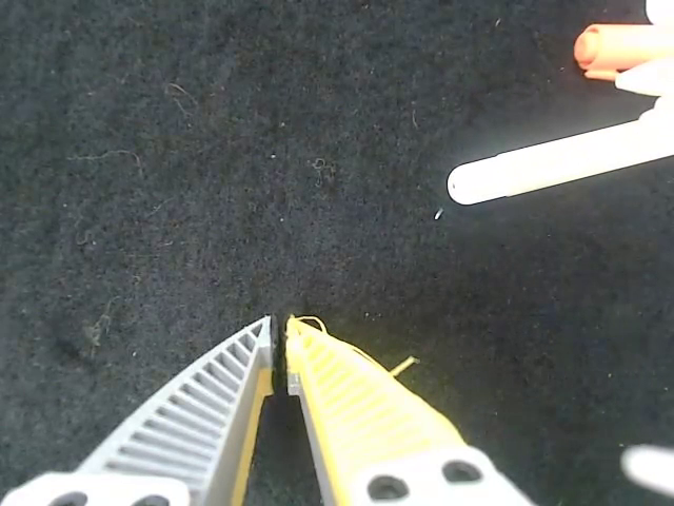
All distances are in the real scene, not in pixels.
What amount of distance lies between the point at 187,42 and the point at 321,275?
0.089 meters

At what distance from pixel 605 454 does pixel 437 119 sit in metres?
0.121

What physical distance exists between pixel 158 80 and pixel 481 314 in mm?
131

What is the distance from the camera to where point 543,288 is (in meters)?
0.157

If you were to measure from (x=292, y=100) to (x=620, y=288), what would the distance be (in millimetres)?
125

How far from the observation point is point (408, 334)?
0.155 m

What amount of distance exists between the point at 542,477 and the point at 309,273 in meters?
0.099

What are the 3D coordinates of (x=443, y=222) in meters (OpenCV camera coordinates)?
(0.036, -0.010, 0.158)

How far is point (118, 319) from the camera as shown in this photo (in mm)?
153

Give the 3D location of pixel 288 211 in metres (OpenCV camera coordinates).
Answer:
(-0.016, -0.014, 0.157)

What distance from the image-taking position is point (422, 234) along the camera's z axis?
0.516ft

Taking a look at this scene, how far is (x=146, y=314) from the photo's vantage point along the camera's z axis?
15.3 centimetres

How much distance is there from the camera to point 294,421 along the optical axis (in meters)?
0.141

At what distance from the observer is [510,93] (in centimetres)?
16.2

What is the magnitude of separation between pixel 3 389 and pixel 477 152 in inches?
6.69

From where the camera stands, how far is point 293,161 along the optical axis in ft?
0.518

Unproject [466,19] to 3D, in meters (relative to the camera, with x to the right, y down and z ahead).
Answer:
(0.044, -0.079, 0.162)

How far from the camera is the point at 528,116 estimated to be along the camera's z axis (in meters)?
0.161
